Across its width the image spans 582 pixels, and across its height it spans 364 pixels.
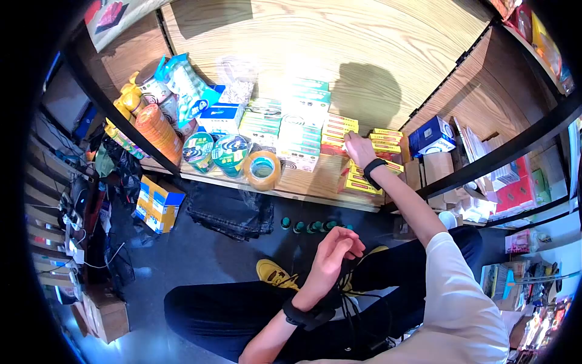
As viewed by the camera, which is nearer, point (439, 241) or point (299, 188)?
point (439, 241)

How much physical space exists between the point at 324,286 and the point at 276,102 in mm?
609

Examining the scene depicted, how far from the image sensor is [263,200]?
75.2cm

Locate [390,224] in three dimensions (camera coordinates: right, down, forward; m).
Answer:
(0.357, 0.154, 0.762)

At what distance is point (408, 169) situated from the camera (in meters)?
0.63

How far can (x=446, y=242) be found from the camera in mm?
287

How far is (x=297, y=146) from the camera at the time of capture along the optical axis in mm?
603

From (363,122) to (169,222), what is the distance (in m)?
0.95

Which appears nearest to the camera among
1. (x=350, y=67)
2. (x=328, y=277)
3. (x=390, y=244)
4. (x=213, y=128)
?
(x=328, y=277)

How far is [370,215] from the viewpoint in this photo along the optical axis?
0.77 metres

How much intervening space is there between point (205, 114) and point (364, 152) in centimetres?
52.9

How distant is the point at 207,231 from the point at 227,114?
0.50 metres

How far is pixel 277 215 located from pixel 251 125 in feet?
1.25

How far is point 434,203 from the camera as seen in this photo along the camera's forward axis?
1.877 feet

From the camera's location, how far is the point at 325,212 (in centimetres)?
79.6

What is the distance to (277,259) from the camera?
71.2cm

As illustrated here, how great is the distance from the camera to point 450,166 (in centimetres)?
55.3

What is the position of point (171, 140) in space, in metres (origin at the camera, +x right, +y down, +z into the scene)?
(-0.550, -0.196, 0.571)

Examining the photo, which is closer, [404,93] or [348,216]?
[404,93]

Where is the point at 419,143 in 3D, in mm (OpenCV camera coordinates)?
(433, -184, 631)

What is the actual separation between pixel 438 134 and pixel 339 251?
56.7 cm

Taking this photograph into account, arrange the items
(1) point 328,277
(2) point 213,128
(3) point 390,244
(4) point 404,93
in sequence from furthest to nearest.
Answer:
(3) point 390,244 → (2) point 213,128 → (4) point 404,93 → (1) point 328,277

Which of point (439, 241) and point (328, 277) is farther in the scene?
point (439, 241)
